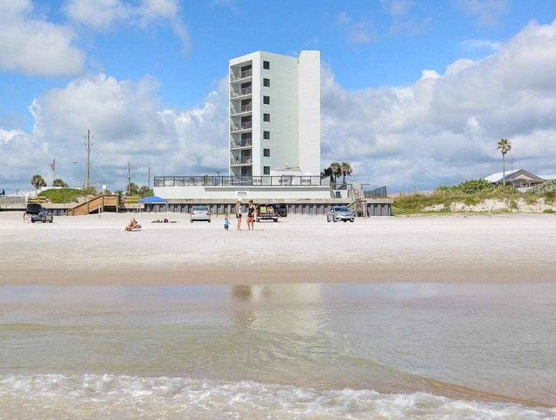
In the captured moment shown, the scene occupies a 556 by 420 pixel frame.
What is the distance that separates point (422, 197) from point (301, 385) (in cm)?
6894

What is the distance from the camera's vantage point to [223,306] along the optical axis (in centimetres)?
1004

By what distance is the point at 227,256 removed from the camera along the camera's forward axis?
1694 cm

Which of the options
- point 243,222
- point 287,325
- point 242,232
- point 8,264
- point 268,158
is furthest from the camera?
point 268,158

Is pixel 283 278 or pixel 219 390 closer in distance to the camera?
pixel 219 390

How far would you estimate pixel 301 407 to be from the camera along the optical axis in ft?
17.0

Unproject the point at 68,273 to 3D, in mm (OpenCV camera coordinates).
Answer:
(-5701, 1717, 14289)

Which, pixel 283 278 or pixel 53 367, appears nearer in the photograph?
pixel 53 367

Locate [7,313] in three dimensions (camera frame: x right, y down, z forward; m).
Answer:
(-4.92, 1.87, 9.55)

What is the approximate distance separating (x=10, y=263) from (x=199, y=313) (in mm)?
9214

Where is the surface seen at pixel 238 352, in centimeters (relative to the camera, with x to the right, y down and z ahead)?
(-52, 189, 699)

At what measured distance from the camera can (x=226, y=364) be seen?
6.51 m

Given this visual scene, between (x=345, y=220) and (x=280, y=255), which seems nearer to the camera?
(x=280, y=255)

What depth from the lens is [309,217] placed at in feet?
178

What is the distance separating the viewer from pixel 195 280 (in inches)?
522

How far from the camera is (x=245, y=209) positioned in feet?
194

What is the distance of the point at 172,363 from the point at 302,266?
874cm

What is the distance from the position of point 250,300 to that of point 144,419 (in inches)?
226

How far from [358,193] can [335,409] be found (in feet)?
189

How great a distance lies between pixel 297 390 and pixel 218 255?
1178cm

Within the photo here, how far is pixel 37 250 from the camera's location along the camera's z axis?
18469mm

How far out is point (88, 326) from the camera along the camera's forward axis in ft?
27.9

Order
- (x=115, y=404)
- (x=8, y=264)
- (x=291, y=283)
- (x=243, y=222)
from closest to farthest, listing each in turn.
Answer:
(x=115, y=404) → (x=291, y=283) → (x=8, y=264) → (x=243, y=222)
